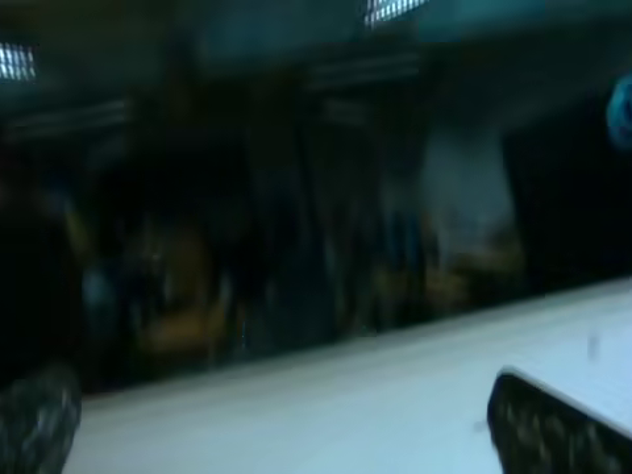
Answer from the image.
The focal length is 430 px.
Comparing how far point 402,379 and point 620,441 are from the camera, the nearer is point 620,441.
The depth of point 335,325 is 1.99 metres.
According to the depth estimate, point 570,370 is 0.63 metres from the camera.
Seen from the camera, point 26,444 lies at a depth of 0.07 metres.
